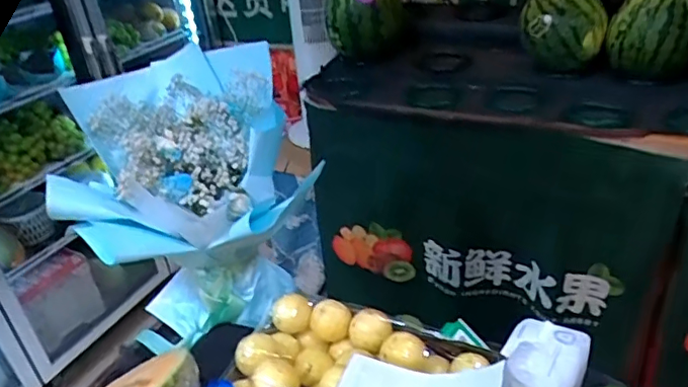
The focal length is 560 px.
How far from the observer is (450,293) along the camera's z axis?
169.0cm

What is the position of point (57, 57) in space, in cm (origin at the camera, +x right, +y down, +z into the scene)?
(-100.5, -47.7, 195.9)

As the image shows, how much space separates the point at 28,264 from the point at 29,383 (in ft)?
1.280

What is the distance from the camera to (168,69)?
2.999 ft

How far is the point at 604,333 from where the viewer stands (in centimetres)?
147.3

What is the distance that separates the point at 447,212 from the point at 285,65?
1.272 metres

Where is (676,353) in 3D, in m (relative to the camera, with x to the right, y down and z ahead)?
(0.838, 0.402, 1.410)

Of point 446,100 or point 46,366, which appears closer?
point 446,100

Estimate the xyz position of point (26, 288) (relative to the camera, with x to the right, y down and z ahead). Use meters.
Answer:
(-1.083, 0.323, 1.910)

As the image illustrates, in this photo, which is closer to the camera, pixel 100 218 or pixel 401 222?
pixel 100 218

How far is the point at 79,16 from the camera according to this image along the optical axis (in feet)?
6.060

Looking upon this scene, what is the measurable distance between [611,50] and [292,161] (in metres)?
1.102

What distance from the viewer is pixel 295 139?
2393 millimetres

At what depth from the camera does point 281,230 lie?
224.1 centimetres

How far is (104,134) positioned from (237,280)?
305mm

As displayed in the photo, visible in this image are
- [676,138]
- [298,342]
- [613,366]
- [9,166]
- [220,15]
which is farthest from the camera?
[220,15]

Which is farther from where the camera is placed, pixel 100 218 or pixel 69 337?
pixel 69 337

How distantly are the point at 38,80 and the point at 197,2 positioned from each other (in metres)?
0.844

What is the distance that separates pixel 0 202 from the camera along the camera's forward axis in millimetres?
1839

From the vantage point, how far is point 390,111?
151.2 centimetres

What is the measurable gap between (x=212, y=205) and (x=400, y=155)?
90.8 centimetres

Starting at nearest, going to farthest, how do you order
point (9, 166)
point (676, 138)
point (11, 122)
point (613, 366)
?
point (676, 138), point (613, 366), point (9, 166), point (11, 122)

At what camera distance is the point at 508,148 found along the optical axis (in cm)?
144.9
